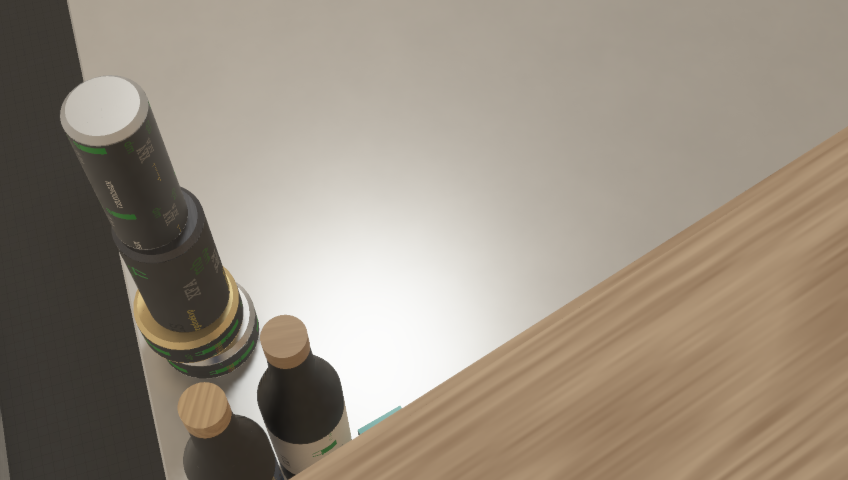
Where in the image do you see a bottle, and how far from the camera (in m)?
(223, 439), 0.684 m

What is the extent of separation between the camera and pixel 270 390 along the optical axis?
2.418ft

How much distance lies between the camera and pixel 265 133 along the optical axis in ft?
3.444

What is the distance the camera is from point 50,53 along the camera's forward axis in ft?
7.099

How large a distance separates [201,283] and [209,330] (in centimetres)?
6.8

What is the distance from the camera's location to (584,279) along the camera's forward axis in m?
0.968

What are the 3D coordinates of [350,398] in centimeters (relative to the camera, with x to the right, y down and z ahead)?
(-6.1, 13.2, 91.3)

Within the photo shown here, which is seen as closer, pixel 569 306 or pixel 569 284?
pixel 569 306

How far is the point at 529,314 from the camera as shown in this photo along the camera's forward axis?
951 mm

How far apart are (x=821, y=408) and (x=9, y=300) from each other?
1721mm

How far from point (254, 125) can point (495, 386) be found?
0.696m

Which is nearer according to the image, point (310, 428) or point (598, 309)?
point (598, 309)

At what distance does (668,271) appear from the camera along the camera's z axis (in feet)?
1.407

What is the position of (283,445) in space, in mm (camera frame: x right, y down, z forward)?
(-101, 147, 785)

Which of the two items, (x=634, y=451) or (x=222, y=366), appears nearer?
(x=634, y=451)

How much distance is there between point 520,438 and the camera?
395mm

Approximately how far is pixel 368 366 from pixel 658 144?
13.91 inches

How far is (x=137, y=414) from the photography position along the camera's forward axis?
1.783 meters
